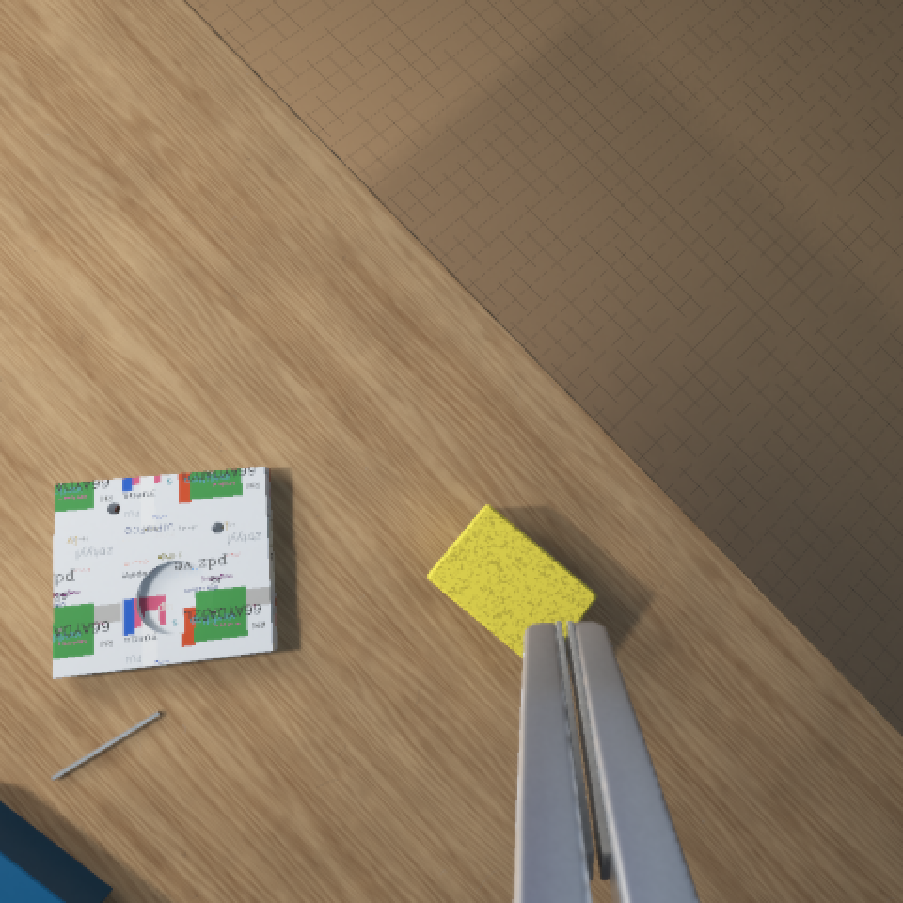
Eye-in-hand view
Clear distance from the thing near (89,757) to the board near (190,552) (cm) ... 3.0 cm
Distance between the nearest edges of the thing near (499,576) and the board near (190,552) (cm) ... 10.7 cm
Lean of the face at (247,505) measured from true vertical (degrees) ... 90 deg
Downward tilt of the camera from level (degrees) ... 80 deg
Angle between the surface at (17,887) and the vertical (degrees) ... 90 deg
